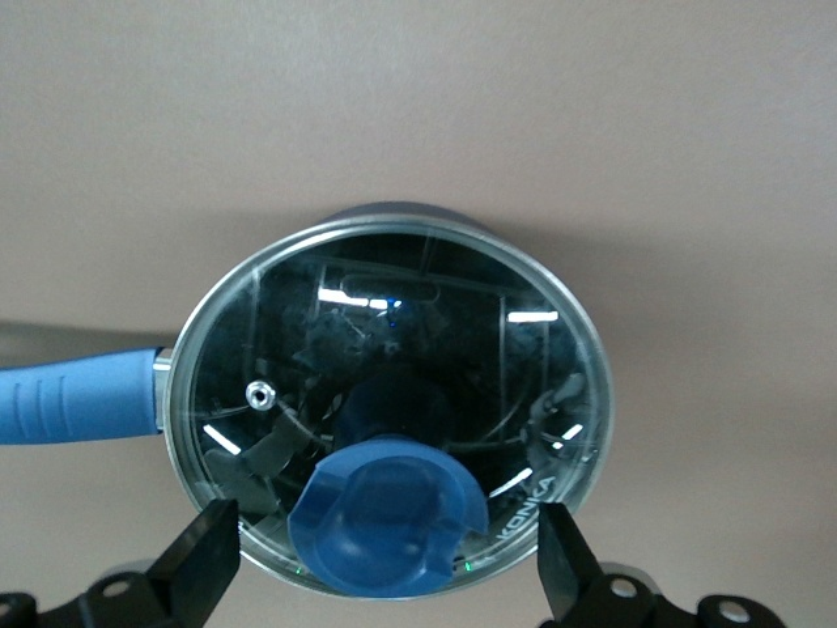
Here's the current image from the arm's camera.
In the gripper's own coordinates, how far up or down is the lid at (x=392, y=391) from its approach axis? Roughly is fine.
Answer:
Offset is 33 mm up.
What is the forward (approach-axis) distance from the jaw tips to the lid at (x=392, y=391)? Roughly is fine.
Answer:
That'd be 26 mm.
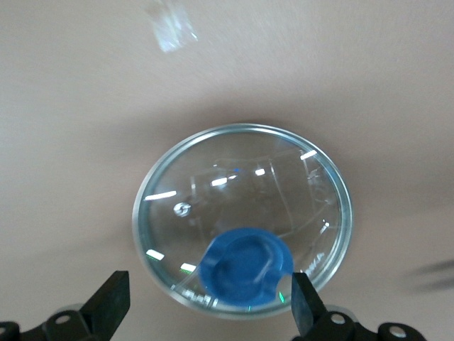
In the gripper's own coordinates, how far up or down is the lid at (x=241, y=192) from its approach axis? Roughly is fine.
Answer:
Offset is 42 mm up.
What is the forward (approach-axis) distance from the jaw tips to the lid at (x=241, y=192)? Roughly is fine.
Answer:
That'd be 57 mm.
